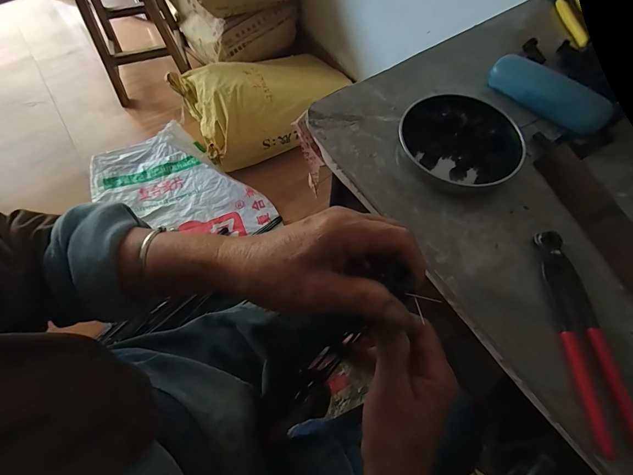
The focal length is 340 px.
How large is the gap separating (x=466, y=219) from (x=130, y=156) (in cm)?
141.8

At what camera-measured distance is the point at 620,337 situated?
326 mm

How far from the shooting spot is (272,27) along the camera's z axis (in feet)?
4.909

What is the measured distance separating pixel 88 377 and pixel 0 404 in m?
0.055

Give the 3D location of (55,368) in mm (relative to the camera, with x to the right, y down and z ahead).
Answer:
(-151, 75, 196)

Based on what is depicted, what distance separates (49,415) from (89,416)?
0.090 feet

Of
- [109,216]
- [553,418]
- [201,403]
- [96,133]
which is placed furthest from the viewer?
[96,133]

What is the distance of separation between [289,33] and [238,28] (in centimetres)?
24.6

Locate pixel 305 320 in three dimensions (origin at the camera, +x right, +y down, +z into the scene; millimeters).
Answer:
(-18, 129, 528)

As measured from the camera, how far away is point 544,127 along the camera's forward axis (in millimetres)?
441

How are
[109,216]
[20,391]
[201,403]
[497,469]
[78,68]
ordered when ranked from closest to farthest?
[20,391]
[109,216]
[201,403]
[497,469]
[78,68]

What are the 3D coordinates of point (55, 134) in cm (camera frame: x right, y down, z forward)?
(-118.8, -46.6, 154.5)

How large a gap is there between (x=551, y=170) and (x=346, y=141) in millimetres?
245

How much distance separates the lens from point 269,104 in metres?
1.279

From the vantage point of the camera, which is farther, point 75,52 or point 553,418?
point 75,52

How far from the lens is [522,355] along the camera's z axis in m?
0.313

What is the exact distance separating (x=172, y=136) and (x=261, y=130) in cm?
32.5

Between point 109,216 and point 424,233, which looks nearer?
point 109,216

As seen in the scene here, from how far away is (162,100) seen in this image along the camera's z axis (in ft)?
5.263

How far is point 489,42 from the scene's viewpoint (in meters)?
0.513

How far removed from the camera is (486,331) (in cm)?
33.4

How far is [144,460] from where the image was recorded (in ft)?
0.749

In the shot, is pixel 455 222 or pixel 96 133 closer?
pixel 455 222
